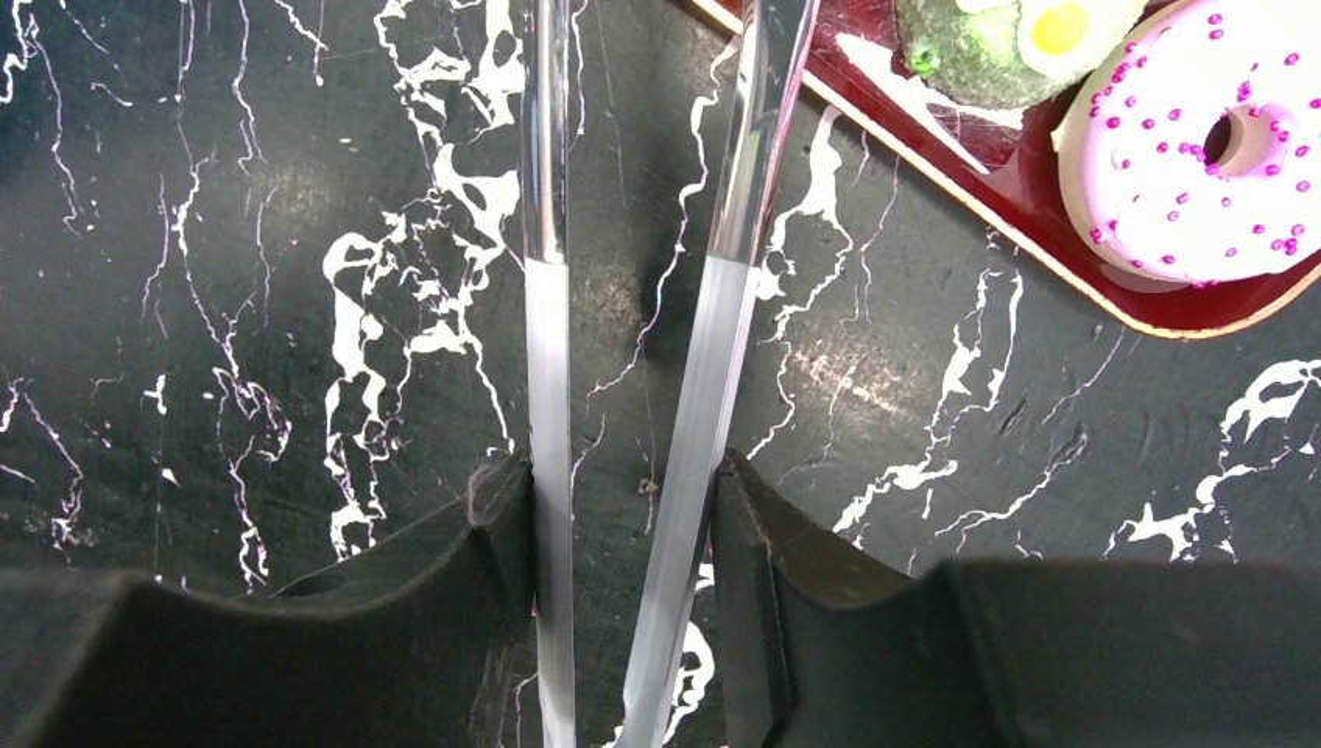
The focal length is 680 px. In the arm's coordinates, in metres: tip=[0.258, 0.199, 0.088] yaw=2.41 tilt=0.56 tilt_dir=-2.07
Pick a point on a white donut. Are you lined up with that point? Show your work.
White donut: at (1195, 218)
Going straight down, the gripper lands at: (668, 360)
Error right in the image ≈ 0.127 m
Error up in the image ≈ 0.051 m
Image right, in the arm's axes = (cos(yaw), sin(yaw)) = (cos(2.41), sin(2.41)) = (-0.744, 0.668)
Image up, in the arm's axes = (-sin(yaw), cos(yaw)) = (-0.668, -0.744)
Move = error right × image right + error up × image up = 0.127 × (-0.744, 0.668) + 0.051 × (-0.668, -0.744) = (-0.129, 0.047) m
New position = tip + move = (0.258, 0.199) + (-0.129, 0.047) = (0.129, 0.246) m
Length of the move = √((-0.129)² + 0.047²) = 0.137 m
Lined up (within 0.02 m)? 0.137 ≥ 0.02, so no
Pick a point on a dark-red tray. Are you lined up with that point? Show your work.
Dark-red tray: at (856, 66)
Going straight down, the gripper lands at: (668, 360)
Error right in the image ≈ 0.051 m
Error up in the image ≈ 0.086 m
Image right, in the arm's axes = (cos(yaw), sin(yaw)) = (cos(2.41), sin(2.41)) = (-0.744, 0.668)
Image up, in the arm's axes = (-sin(yaw), cos(yaw)) = (-0.668, -0.744)
Move = error right × image right + error up × image up = 0.051 × (-0.744, 0.668) + 0.086 × (-0.668, -0.744) = (-0.095, -0.030) m
New position = tip + move = (0.258, 0.199) + (-0.095, -0.030) = (0.163, 0.169) m
Length of the move = √((-0.095)² + (-0.030)²) = 0.100 m
Lined up (within 0.02 m)? 0.100 ≥ 0.02, so no
